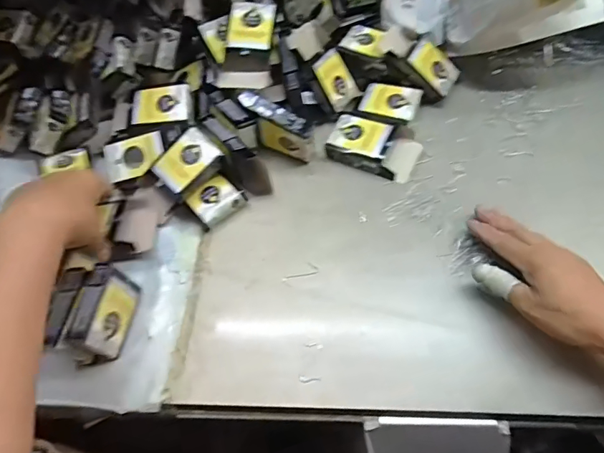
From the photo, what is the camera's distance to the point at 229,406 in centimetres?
41.5

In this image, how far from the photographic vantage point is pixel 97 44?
565 mm

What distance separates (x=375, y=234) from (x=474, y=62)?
281 millimetres

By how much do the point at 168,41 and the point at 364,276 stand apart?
0.368 m

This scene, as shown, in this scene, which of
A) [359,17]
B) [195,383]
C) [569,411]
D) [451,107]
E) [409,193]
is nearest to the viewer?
[569,411]

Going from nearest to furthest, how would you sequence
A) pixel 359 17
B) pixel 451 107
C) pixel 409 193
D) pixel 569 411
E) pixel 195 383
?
pixel 569 411 < pixel 195 383 < pixel 409 193 < pixel 451 107 < pixel 359 17

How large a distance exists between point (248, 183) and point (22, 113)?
11.33 inches

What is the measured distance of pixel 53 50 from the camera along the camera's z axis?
24.05 inches

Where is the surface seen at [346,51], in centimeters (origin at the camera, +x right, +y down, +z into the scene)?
(5.4, -21.1, 55.7)

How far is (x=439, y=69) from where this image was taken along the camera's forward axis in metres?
0.550

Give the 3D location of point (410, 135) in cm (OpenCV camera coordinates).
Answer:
(12.2, -10.1, 51.2)

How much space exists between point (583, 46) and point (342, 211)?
386 millimetres

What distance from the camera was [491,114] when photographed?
0.532 m

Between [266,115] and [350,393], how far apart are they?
293 mm

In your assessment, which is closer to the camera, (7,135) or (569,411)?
(569,411)

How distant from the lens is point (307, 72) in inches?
20.51

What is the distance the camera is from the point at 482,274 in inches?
15.93

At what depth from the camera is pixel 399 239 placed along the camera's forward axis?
0.472 meters

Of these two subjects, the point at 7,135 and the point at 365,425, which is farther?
the point at 7,135

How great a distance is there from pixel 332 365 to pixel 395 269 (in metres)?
0.113

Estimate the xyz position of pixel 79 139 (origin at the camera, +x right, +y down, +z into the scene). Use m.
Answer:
(-0.261, -0.103, 0.560)

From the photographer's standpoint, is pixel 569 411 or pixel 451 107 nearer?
pixel 569 411

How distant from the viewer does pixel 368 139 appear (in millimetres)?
510
